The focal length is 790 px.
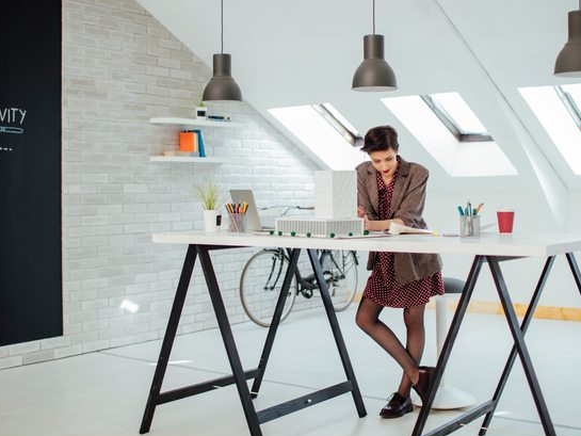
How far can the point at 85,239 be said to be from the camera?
561cm

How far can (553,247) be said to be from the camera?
9.05ft

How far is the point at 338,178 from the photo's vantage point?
341 centimetres

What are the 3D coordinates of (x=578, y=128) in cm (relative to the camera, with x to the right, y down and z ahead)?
(228, -71, 617)

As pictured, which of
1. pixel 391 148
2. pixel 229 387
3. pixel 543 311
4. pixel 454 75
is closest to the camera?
pixel 391 148

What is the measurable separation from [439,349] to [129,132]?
293cm

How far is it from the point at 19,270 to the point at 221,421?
2.06m

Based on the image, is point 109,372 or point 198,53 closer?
point 109,372

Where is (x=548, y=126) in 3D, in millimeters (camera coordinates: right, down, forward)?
(1957, -695, 5927)

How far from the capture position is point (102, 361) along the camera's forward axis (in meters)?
5.33

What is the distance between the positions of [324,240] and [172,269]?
3.15m

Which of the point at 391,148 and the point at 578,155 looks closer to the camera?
the point at 391,148

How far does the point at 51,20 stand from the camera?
5438 mm

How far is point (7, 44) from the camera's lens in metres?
5.20

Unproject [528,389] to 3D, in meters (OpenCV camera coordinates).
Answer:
(1.30, 0.94, 4.32)

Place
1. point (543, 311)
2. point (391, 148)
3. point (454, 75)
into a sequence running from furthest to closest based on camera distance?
point (543, 311) > point (454, 75) > point (391, 148)

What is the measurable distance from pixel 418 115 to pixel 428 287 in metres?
3.16

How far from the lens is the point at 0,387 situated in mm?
4686

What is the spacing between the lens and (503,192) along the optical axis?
6793mm

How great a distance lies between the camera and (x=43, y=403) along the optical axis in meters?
4.33

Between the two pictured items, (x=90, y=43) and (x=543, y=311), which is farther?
(x=543, y=311)

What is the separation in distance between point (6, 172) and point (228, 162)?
77.5 inches

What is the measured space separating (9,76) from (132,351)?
2.04 meters
